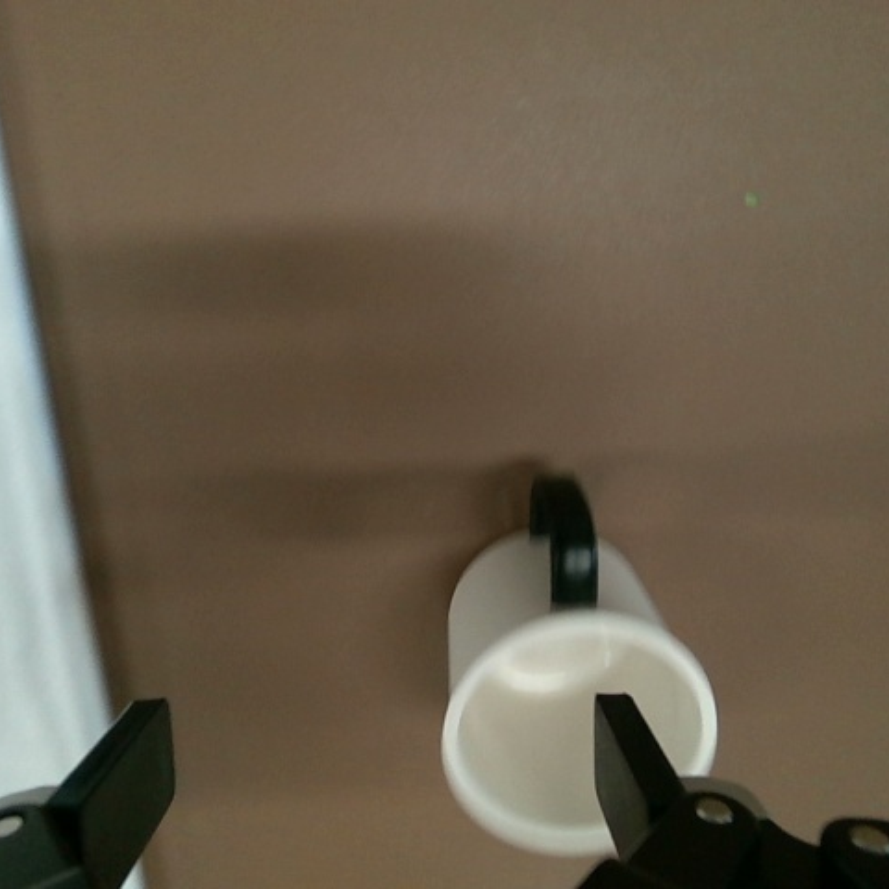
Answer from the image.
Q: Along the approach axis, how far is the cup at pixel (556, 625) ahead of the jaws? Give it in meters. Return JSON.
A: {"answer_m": 0.079}
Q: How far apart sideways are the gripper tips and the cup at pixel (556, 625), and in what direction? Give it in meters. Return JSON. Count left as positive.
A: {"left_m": -0.054}
